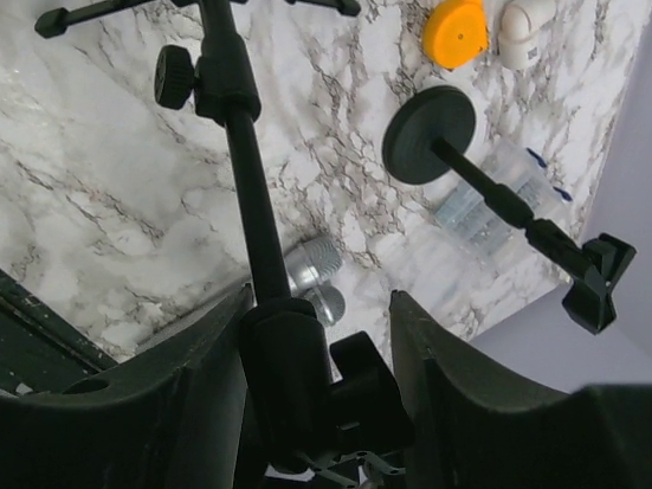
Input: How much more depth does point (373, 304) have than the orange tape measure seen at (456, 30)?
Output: approximately 0.263 m
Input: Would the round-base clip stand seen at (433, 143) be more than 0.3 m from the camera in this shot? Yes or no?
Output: yes
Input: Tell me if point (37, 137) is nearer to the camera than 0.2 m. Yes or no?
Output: no
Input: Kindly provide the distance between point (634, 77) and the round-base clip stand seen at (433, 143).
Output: approximately 0.334 m
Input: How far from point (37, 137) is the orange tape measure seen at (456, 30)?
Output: approximately 0.335 m
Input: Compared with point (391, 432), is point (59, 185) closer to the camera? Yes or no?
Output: no
